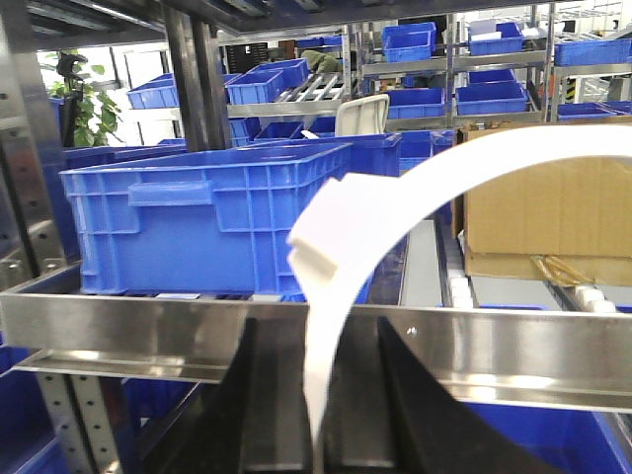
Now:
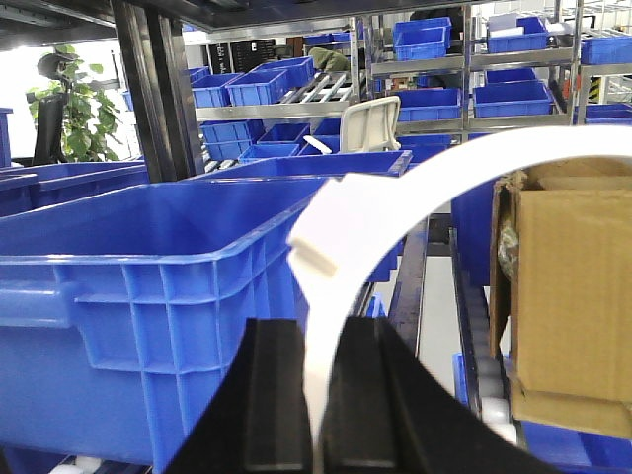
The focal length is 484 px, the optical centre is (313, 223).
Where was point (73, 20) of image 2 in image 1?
[124, 25]
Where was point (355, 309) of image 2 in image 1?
hidden
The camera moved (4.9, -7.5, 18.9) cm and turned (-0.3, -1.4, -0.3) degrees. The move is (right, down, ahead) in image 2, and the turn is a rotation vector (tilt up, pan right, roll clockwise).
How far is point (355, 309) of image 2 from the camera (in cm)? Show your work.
Same point in image 1: hidden, so can't triangulate
Depth ≈ 68.5 cm
